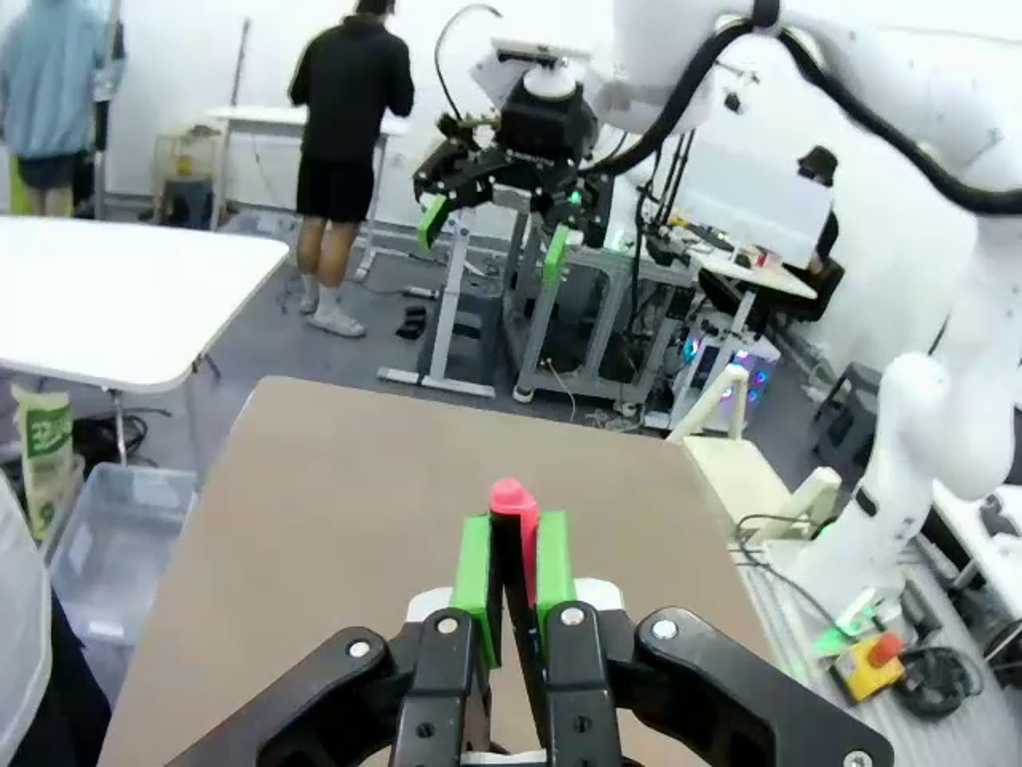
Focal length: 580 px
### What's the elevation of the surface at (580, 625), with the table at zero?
0.346 m

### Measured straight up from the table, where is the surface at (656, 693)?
0.344 m

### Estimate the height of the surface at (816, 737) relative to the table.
0.364 m

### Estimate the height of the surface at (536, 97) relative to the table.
0.414 m

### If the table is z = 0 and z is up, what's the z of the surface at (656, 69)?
0.466 m

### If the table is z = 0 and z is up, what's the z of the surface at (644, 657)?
0.348 m

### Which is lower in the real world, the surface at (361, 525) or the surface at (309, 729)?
the surface at (361, 525)

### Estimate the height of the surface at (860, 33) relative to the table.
0.574 m

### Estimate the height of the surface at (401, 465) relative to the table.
0.000 m

